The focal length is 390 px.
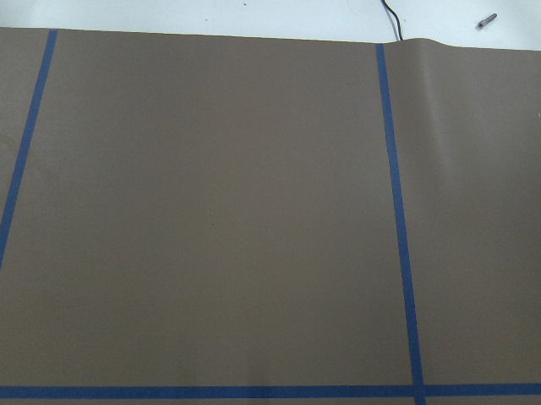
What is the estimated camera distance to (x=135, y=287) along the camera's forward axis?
376mm

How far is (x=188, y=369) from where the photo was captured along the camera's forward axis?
35.5 centimetres

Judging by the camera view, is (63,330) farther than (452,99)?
No

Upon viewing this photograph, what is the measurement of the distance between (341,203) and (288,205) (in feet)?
0.187

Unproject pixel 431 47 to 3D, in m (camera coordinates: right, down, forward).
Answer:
(0.203, -0.199, 0.497)

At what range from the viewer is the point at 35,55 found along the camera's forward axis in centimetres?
45.8

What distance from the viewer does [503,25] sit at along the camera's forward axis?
0.661 metres

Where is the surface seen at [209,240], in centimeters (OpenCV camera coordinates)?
(-6.2, 3.6, 39.6)

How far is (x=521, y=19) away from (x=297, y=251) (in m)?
0.606

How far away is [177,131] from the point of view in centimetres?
43.6

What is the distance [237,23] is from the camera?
0.627 m

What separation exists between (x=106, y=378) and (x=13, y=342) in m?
0.092

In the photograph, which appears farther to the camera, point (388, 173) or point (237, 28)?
point (237, 28)

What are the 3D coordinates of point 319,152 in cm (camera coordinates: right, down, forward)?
(5.5, -5.9, 43.8)

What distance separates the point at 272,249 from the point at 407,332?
152 millimetres

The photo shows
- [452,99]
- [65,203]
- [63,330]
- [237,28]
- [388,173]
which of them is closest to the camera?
[63,330]

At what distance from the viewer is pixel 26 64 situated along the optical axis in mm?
453

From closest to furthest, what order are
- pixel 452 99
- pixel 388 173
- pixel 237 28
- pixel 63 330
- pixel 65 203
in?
pixel 63 330, pixel 65 203, pixel 388 173, pixel 452 99, pixel 237 28

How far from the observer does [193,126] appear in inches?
17.30

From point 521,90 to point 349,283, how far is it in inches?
13.09

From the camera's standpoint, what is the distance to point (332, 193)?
0.422 metres

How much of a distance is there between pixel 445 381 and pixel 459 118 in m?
0.291
